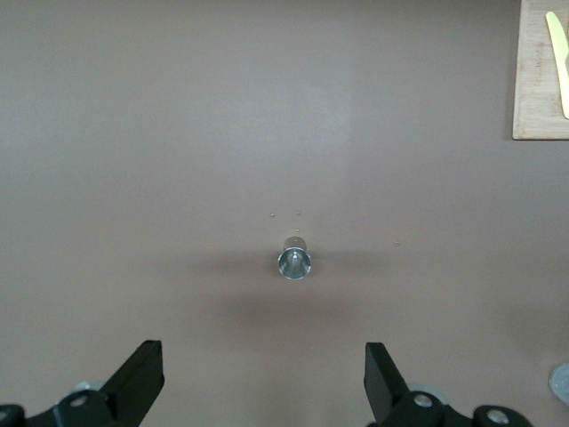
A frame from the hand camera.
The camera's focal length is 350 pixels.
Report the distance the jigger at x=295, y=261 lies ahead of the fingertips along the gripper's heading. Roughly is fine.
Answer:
About 388 millimeters along the axis.
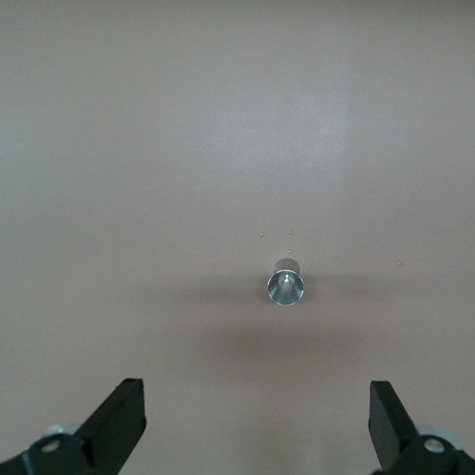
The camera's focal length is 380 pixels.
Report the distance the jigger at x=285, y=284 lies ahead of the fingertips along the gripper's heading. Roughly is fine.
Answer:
About 405 millimeters along the axis.
